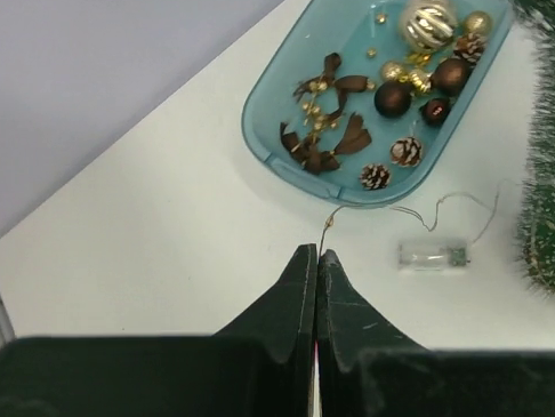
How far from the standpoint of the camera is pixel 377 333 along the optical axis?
0.079 metres

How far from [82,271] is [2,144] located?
0.676ft

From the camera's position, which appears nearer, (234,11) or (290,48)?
(290,48)

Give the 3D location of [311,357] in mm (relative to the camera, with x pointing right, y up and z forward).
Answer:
(6, -25, 77)

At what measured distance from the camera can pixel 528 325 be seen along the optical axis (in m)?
0.452

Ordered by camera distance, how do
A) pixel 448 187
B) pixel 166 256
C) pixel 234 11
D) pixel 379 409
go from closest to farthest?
pixel 379 409
pixel 448 187
pixel 166 256
pixel 234 11

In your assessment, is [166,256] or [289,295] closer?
[289,295]

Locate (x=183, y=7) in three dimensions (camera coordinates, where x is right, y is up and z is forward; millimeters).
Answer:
(-134, 288, 645)

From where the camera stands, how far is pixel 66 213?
2.363ft

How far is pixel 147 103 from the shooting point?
0.729m

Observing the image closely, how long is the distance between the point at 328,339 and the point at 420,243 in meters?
0.471

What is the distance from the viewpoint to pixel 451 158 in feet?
1.769

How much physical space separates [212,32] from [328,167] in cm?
30.7

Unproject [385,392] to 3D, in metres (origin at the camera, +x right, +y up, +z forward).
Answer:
(0.008, -0.013, 0.031)

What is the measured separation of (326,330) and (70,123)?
27.18 inches

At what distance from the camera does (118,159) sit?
0.722 metres

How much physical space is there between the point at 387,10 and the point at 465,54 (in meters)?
0.156

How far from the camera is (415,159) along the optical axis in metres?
0.529

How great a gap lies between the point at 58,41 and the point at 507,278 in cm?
61.6

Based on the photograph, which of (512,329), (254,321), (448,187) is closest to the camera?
(254,321)

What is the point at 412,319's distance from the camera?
0.493 m

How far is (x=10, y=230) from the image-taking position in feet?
2.451

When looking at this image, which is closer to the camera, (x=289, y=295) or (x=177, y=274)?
(x=289, y=295)
